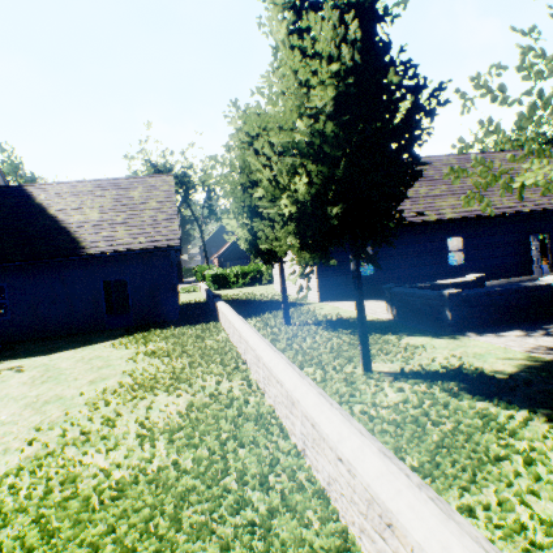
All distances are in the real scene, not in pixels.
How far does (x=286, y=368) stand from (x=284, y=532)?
98.7 inches

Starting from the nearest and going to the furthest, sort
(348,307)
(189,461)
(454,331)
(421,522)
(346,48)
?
(421,522)
(189,461)
(346,48)
(454,331)
(348,307)

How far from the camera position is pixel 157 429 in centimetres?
616

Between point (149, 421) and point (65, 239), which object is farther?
point (65, 239)

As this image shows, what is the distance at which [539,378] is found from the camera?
280 inches

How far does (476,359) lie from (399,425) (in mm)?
3786

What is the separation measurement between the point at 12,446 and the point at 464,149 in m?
7.12

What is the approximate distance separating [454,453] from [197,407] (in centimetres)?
402

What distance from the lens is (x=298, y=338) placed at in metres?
12.3

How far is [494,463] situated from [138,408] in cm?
550

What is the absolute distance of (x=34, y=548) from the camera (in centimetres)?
377

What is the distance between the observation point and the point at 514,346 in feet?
30.3

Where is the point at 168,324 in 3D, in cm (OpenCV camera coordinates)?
(-477, 208, 1821)

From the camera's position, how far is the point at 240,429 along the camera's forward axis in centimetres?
597

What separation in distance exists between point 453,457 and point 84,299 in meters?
17.2

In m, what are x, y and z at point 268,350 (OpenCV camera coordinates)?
(-0.16, 1.27, 7.28)

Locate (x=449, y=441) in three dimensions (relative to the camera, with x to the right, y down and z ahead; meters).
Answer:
(2.04, 1.95, 5.12)

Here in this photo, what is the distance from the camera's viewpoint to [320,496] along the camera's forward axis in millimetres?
4198

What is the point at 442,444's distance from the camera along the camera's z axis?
5043 mm

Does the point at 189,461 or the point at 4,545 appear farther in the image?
the point at 189,461

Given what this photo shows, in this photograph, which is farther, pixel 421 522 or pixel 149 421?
pixel 149 421

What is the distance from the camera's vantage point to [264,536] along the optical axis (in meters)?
3.66

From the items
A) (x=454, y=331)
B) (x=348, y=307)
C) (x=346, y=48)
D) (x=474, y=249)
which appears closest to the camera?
(x=346, y=48)
